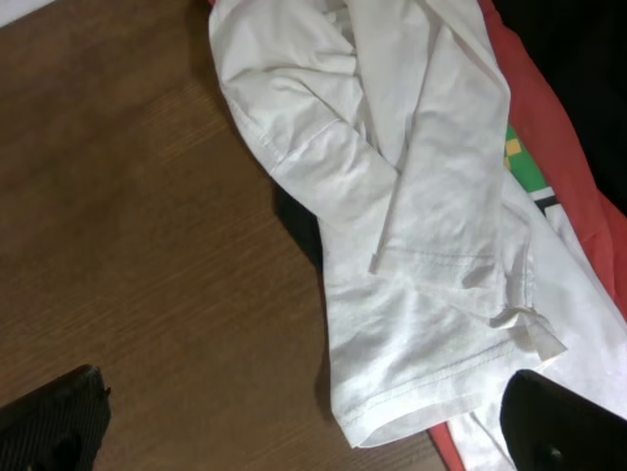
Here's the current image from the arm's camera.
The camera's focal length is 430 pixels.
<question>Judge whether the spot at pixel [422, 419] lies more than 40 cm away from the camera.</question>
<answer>No</answer>
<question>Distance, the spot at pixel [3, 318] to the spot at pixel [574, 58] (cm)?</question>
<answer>My estimate is 43.6 cm.</answer>
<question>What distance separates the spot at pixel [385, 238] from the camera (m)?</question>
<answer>It's about 0.270 m away.</answer>
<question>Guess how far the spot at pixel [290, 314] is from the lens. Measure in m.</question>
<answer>It's roughly 0.289 m from the lens.</answer>
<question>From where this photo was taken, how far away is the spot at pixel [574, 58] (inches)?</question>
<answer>Roughly 11.9 in.</answer>
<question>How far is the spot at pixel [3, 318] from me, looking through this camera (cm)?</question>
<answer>That's 27.8 cm.</answer>
